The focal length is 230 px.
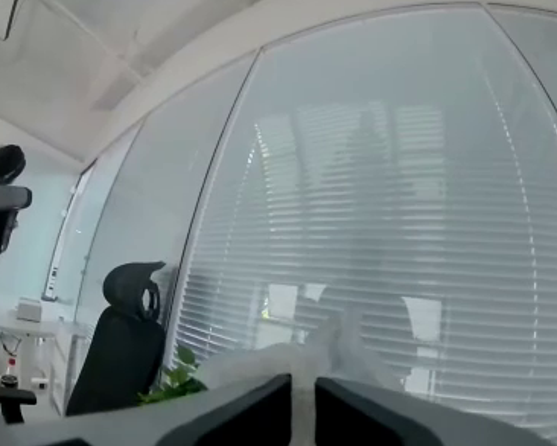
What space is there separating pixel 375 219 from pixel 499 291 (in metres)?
0.296

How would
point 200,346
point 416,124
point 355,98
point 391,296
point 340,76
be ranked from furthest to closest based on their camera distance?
point 340,76 > point 355,98 > point 200,346 > point 416,124 > point 391,296

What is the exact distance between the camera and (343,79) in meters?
0.740

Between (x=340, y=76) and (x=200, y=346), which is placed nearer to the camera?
(x=200, y=346)

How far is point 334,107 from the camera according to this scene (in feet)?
2.300

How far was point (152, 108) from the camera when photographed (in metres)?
1.721

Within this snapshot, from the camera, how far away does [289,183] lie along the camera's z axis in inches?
25.93

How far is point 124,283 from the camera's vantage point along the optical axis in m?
0.673

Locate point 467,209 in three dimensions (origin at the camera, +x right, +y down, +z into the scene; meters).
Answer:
(0.387, -0.044, 0.388)

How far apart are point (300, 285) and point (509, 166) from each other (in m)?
0.557

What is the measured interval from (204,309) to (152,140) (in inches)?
47.48

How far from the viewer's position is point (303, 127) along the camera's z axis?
0.729m

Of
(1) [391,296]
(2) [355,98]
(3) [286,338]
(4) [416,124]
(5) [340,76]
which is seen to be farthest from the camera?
(5) [340,76]

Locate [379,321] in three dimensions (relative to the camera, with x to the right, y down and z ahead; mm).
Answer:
(195, 189, 390)

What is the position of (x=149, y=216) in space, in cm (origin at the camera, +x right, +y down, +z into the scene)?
(-57.7, -4.1, 99.9)

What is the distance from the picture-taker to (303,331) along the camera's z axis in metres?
0.462

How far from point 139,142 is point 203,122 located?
0.769m

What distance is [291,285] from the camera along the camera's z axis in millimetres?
526

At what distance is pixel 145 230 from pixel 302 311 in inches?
32.60

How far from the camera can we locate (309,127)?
28.14 inches

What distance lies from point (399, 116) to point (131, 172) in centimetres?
147.5

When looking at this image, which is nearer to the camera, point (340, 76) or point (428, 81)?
point (428, 81)

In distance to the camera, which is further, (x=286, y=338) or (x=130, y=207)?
(x=130, y=207)
